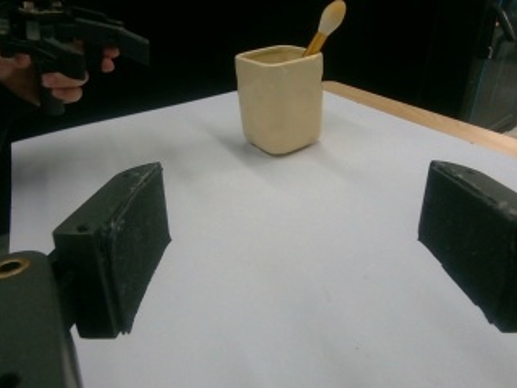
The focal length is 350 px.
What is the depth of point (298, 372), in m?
0.203
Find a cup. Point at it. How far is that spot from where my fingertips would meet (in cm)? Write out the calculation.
Where the fingertips would meet: at (296, 220), depth: about 11.2 cm
Cup: at (278, 76), depth: about 37.3 cm
Forward = object depth - fingertip depth = 37.3 - 11.2 = 26.1 cm
Right of the fingertips: about 0.2 cm
Down from the fingertips: about -13.4 cm
Straight-line distance = sqrt(forward^2 + right^2 + down^2) = sqrt(26.1^2 + 0.2^2 + (-13.4)^2) = 29.3 cm
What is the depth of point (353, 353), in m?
0.211
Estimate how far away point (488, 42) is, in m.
1.440
